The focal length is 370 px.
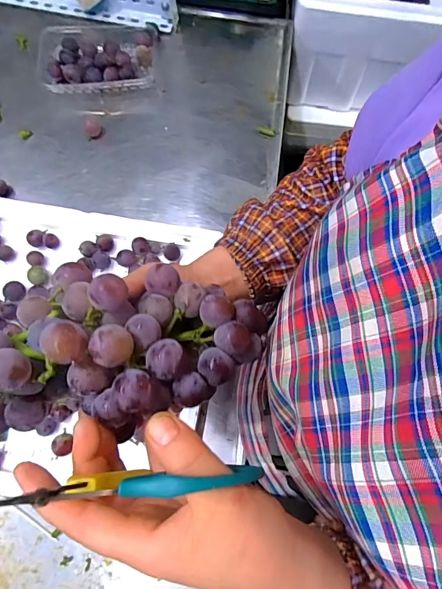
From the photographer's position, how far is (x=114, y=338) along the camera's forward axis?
0.742 feet

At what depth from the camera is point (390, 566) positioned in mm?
184

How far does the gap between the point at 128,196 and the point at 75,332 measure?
1.342ft

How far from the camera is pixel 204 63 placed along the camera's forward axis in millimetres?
654

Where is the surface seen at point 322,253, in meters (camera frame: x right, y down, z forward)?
(0.071, -0.026, 0.256)

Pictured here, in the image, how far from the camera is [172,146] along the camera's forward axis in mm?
616

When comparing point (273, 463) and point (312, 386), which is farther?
point (273, 463)

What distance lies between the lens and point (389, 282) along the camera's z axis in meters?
0.21

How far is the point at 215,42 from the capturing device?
0.67m

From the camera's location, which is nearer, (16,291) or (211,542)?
(211,542)

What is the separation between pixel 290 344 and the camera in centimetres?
26.9

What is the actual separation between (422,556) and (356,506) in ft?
0.13

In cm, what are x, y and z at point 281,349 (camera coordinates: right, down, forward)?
(4.7, 4.4, 27.6)

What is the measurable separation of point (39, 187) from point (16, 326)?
22.5 centimetres

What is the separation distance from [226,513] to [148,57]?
68.5 centimetres

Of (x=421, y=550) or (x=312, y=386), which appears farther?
(x=312, y=386)

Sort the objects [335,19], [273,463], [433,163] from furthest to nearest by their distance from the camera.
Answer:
1. [335,19]
2. [273,463]
3. [433,163]

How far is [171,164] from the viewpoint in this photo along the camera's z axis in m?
0.61

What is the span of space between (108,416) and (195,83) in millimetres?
587

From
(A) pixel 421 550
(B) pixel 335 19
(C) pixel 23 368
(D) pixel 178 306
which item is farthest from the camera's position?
(B) pixel 335 19

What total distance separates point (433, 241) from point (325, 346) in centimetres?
9.1

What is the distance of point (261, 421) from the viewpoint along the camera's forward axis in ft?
1.16

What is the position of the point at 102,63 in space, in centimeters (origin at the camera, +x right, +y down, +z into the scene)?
(-17.9, -35.1, 63.3)
